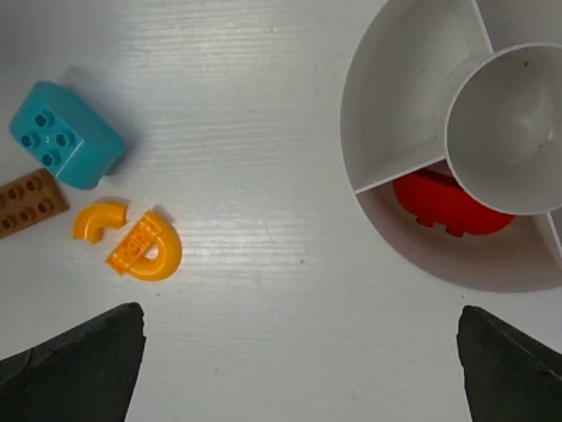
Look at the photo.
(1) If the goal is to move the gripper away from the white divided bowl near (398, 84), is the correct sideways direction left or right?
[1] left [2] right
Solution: 1
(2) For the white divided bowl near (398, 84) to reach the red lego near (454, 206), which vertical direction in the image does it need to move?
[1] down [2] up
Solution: 1
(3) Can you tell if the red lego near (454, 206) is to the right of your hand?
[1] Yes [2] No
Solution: 1
